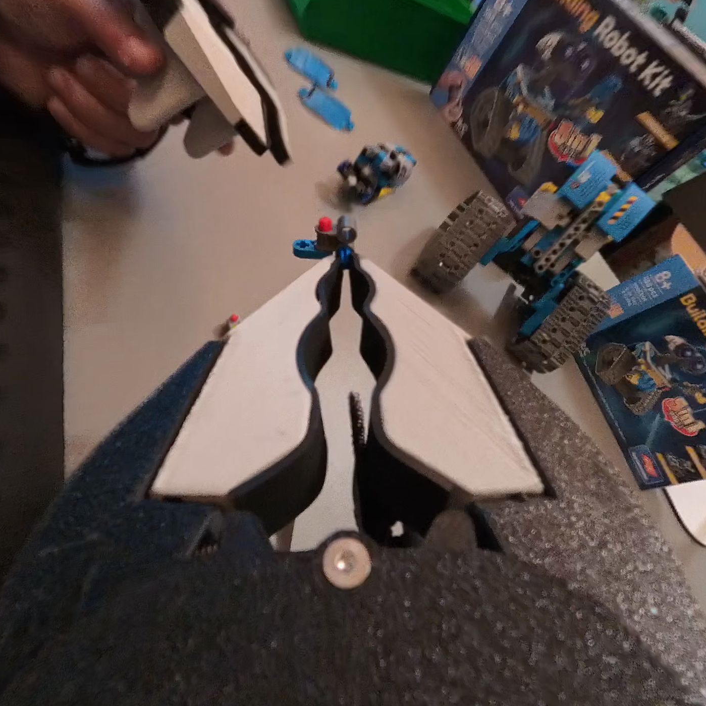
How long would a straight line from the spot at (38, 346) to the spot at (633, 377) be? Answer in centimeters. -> approx. 47.0 cm
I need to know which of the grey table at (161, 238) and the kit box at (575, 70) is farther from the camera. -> the kit box
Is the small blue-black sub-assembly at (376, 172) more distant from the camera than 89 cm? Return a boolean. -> false
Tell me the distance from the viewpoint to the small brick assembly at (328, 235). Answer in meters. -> approx. 0.140 m
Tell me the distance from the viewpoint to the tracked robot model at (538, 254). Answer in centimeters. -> approx. 33.7 cm
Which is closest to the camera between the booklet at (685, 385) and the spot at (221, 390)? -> the spot at (221, 390)
